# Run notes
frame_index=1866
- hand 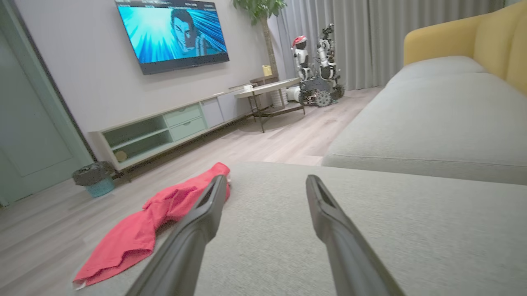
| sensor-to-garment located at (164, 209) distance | 37.4 cm. |
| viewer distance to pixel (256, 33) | 315.5 cm. |
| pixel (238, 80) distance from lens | 297.8 cm. |
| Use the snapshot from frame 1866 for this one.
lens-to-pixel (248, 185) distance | 45.2 cm. |
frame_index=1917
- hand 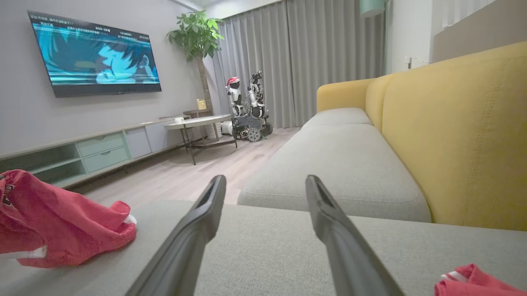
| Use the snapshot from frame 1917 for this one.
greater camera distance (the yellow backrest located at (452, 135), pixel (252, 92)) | Pixel (252, 92). |
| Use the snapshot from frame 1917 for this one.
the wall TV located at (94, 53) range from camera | 197.7 cm. |
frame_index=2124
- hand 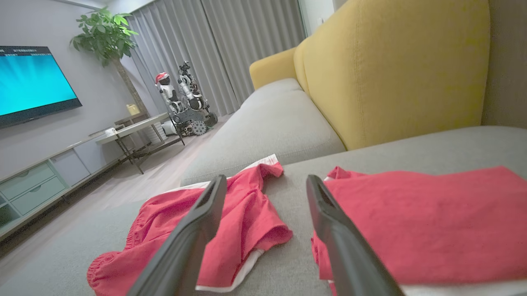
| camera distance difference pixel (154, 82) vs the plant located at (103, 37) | 93.2 cm. |
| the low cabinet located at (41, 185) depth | 164.0 cm. |
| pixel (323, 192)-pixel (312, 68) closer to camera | Pixel (323, 192). |
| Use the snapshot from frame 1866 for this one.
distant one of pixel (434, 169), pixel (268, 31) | Pixel (268, 31). |
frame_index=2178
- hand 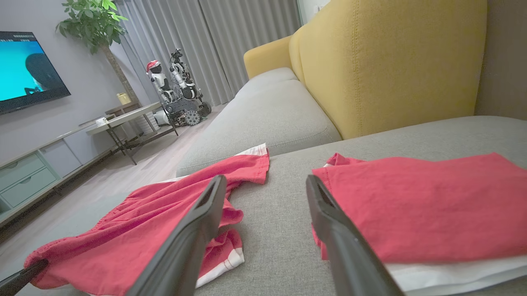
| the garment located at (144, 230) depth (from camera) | 27.7 cm. |
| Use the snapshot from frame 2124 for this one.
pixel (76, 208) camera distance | 176.8 cm. |
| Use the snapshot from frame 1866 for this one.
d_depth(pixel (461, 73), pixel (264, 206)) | 74.0 cm. |
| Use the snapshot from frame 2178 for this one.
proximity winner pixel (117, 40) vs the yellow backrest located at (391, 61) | The yellow backrest located at (391, 61). |
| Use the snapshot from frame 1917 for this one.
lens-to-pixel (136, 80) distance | 240.1 cm. |
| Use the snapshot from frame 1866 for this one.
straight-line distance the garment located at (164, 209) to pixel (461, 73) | 160.9 cm. |
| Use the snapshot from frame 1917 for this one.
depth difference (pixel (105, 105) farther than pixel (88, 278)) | 182.1 cm. |
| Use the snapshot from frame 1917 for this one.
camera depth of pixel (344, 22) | 290.1 cm. |
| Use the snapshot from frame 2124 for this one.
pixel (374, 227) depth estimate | 18.4 cm. |
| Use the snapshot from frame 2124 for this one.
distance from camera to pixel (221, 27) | 310.9 cm. |
